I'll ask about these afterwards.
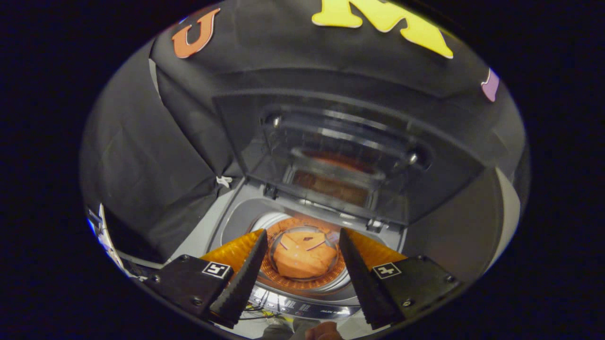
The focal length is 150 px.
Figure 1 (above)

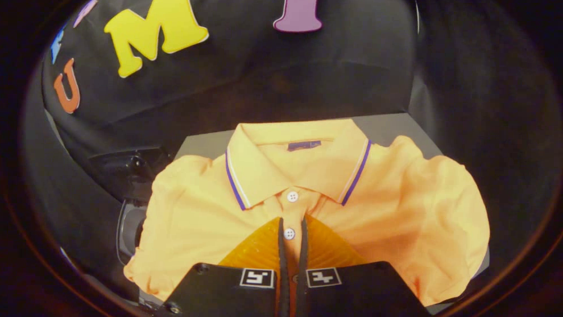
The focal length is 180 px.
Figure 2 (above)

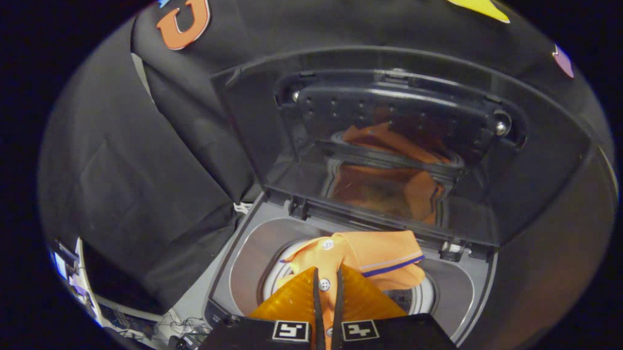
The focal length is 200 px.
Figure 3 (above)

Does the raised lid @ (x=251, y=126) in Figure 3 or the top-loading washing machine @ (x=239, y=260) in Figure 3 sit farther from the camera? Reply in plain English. The top-loading washing machine is the farther one.
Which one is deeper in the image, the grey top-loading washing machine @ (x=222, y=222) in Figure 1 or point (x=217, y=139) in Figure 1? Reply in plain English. I think point (x=217, y=139) in Figure 1.
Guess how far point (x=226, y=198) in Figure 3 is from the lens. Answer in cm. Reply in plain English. Roughly 108.5 centimeters from the viewpoint.
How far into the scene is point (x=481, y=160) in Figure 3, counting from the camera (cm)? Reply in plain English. It's roughly 9.5 centimeters from the lens.
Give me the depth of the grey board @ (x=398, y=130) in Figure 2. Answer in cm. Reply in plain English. That's 19.7 centimeters.
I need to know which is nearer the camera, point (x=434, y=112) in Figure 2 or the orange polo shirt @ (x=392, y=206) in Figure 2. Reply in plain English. Should be the orange polo shirt @ (x=392, y=206) in Figure 2.
